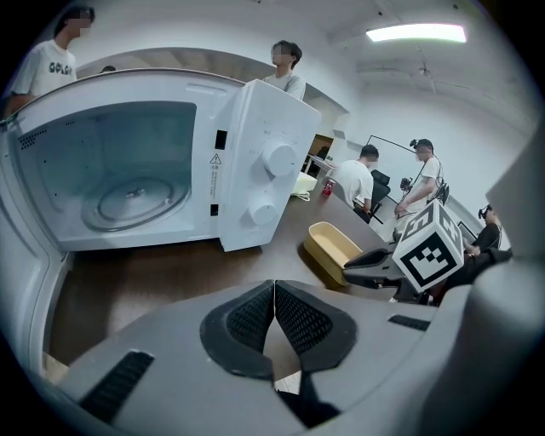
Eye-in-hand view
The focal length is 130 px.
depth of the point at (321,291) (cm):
7.7
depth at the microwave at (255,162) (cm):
13.8
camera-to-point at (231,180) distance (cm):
14.2
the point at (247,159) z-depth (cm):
13.2
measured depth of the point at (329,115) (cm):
274.4
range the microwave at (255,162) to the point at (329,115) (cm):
404.7
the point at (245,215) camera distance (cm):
18.1
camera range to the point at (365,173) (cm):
119.0
